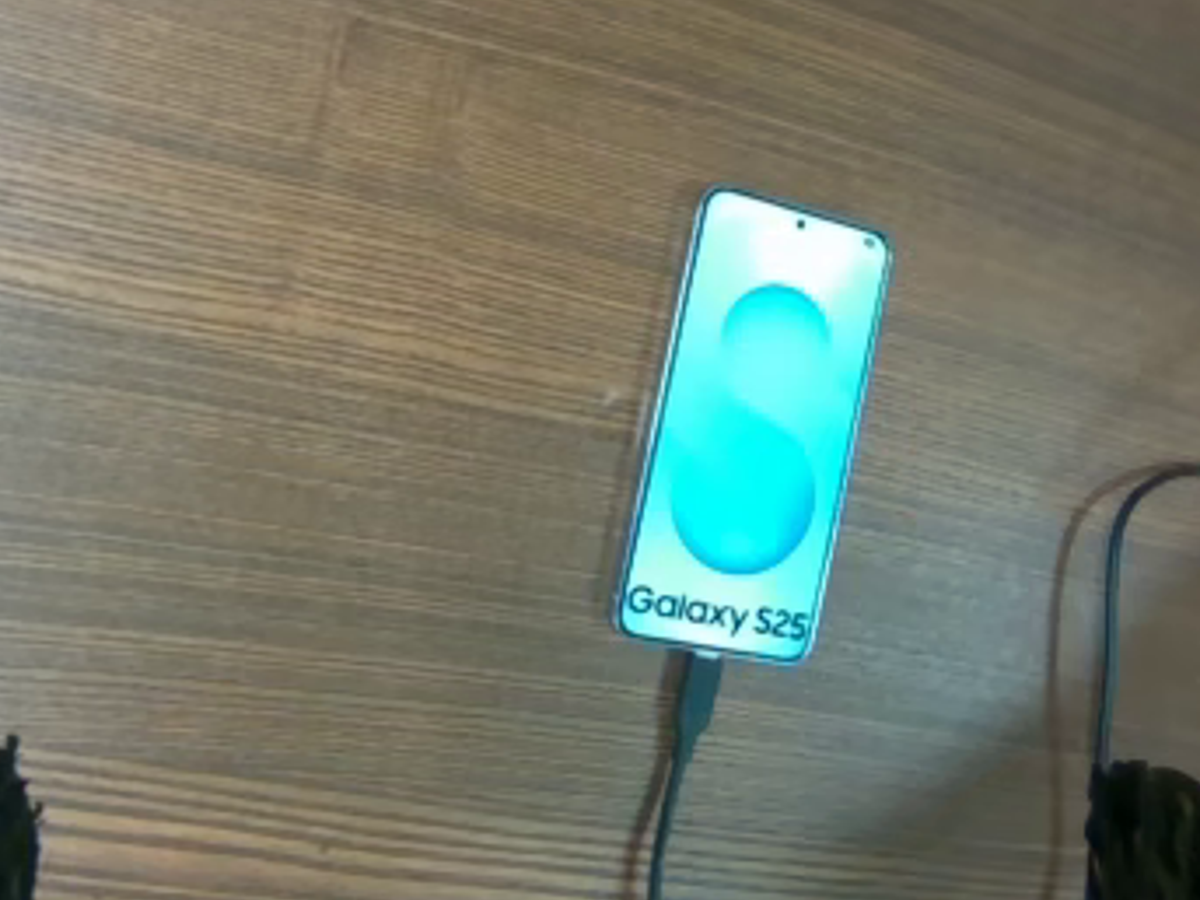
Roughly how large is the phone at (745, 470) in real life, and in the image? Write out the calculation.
Real span ≈ 14.5 cm
Edges: (709, 648), (798, 209)
Apparent span = √((798 − 709)² + (648 − 209)²) = 448 px
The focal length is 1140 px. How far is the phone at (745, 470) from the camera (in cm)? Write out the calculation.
Distance from the camera = focal length × real span / apparent span = 1140 × 14.5 / 448 = 36.9 cm
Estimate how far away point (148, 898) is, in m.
0.32
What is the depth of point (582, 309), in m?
0.36
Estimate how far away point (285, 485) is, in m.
0.33
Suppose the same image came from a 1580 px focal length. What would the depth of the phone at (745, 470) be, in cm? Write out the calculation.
Distance from the camera = focal length × real span / apparent span = 1580 × 14.5 / 448 = 51.1 cm
